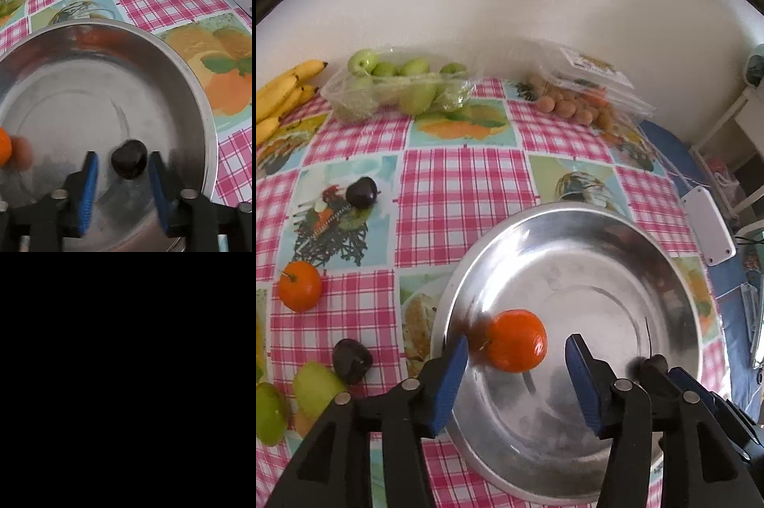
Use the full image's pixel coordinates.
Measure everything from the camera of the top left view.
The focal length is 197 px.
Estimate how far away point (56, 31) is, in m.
0.18
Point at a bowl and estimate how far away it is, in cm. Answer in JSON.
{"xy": [63, 116], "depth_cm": 17.5}
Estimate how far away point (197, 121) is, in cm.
12.2
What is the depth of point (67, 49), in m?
0.19
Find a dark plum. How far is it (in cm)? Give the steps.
Location: (130, 158)
Edge pixels: (115, 172), (146, 147)
Span in pixels = sqrt((146 - 115)**2 + (172 - 147)**2) = 40 px
Physical span ~ 2.7 cm
Distance from the camera = focal length * physical span / span in pixels = 197 * 2.7 / 40 = 13.3 cm
